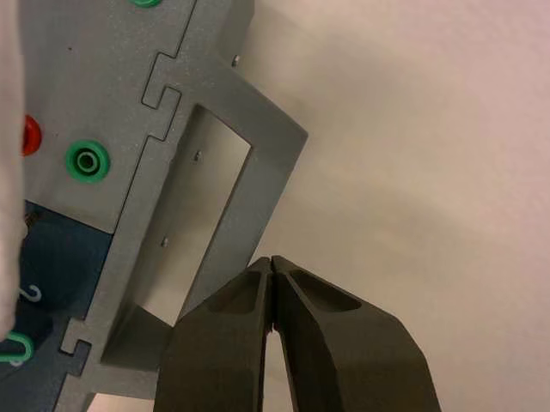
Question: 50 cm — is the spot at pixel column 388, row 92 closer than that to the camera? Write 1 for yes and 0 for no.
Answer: 1

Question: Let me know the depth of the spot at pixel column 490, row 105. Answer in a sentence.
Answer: From the lens, the spot at pixel column 490, row 105 is about 20.6 cm away.

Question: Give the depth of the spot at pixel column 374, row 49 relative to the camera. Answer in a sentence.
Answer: From the lens, the spot at pixel column 374, row 49 is about 19.5 cm away.

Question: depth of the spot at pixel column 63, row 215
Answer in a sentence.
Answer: The z-distance from the camera to the spot at pixel column 63, row 215 is 12.2 cm.

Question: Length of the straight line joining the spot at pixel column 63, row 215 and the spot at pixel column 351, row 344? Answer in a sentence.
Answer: A straight line from the spot at pixel column 63, row 215 to the spot at pixel column 351, row 344 would be 10.3 cm long.

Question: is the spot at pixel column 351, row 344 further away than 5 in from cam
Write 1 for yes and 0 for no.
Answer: 0

